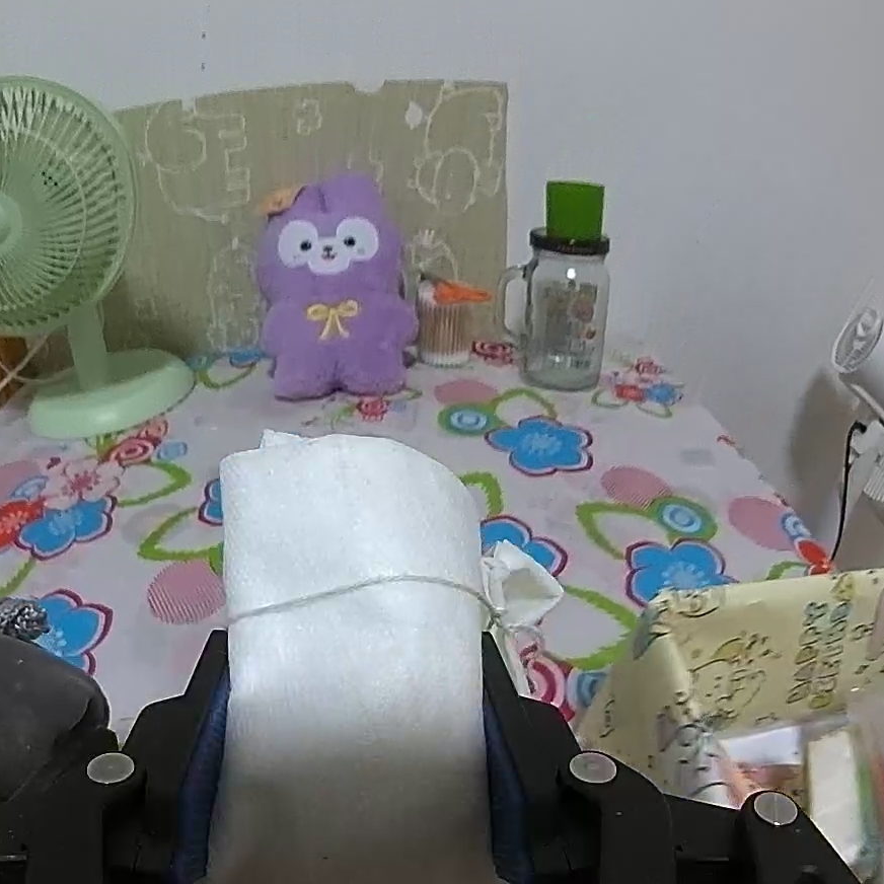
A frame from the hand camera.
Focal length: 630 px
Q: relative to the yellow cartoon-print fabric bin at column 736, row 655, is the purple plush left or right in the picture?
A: left
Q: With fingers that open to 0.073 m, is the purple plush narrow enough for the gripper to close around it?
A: no
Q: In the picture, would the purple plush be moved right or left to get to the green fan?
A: left
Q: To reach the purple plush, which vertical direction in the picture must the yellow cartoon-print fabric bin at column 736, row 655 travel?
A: up
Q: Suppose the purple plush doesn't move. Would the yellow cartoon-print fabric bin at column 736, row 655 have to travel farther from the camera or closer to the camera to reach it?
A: farther
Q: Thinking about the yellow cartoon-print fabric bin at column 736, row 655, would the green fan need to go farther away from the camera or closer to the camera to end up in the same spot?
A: closer
